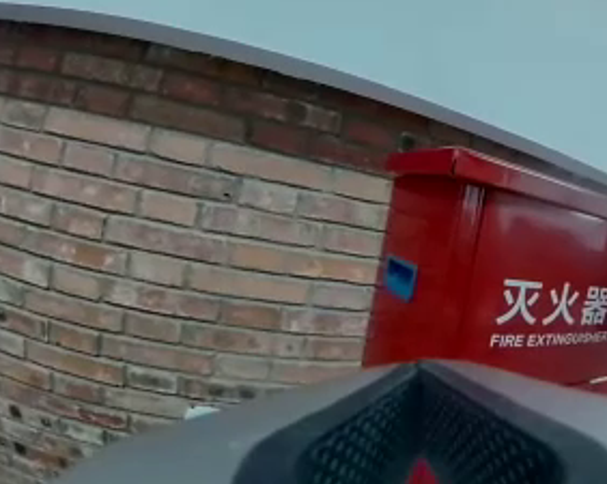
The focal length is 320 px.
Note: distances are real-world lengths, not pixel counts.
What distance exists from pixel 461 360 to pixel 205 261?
0.524 metres

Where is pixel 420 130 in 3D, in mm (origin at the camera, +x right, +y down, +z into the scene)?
(249, -248, 654)

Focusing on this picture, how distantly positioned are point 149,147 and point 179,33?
22.5 centimetres

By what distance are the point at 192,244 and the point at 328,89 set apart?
405mm

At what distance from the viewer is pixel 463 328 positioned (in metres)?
0.251

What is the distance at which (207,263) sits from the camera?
664 mm

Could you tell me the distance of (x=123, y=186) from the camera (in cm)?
63.1

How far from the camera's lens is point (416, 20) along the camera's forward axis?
469mm

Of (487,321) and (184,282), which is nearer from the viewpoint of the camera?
(487,321)

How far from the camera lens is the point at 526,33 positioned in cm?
48.1

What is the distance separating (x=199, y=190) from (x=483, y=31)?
2.078 ft

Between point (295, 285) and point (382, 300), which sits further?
point (295, 285)

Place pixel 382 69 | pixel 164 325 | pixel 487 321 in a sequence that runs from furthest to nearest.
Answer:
pixel 164 325 → pixel 382 69 → pixel 487 321

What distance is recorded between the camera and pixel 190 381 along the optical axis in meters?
0.692

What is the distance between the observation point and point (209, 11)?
452 mm

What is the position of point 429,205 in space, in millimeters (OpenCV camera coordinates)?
(117, -34, 289)

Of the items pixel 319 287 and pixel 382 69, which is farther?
pixel 319 287

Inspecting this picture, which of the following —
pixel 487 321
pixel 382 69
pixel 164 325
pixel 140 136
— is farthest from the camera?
pixel 164 325

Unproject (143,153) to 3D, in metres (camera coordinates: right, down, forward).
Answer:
(-0.314, -0.159, 0.624)

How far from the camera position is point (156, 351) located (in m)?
0.678

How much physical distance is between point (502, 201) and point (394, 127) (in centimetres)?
46.5

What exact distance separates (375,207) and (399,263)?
350 mm

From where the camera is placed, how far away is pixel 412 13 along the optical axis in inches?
18.35
